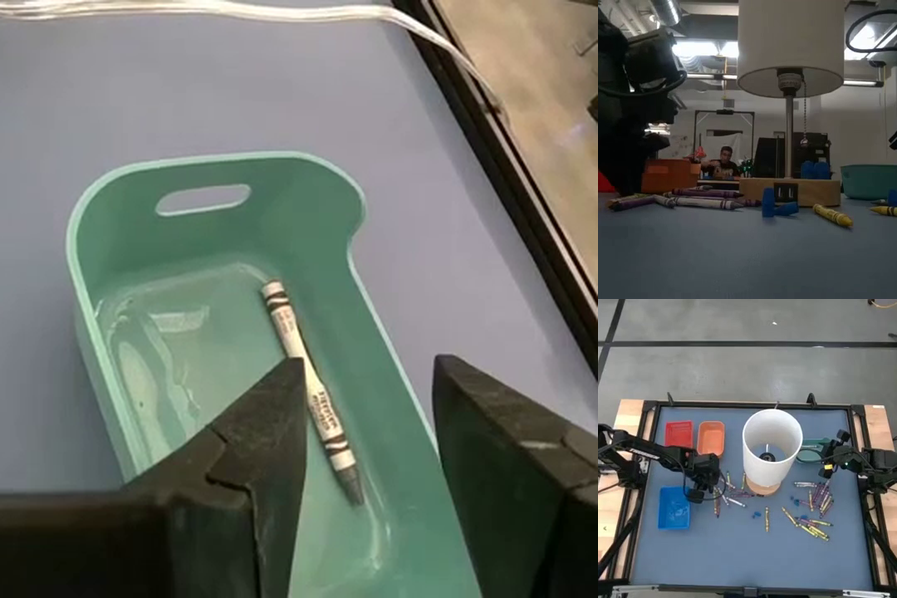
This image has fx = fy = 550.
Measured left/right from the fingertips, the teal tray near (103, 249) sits 7.6 cm to the left.
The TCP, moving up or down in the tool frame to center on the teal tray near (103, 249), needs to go 1.1 cm up.
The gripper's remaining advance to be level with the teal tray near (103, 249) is 6.6 cm.
